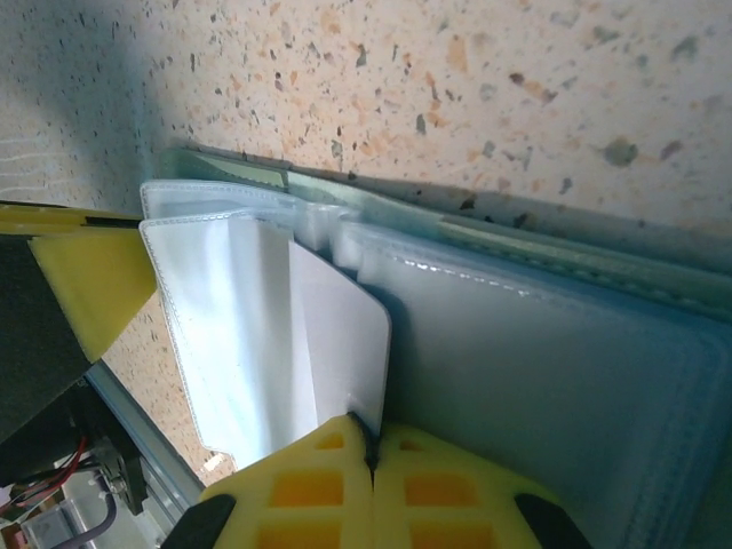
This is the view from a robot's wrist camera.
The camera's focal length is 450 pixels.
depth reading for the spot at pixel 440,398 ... 82 mm.
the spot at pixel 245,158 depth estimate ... 111 mm.
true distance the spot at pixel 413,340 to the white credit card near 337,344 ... 19 mm.
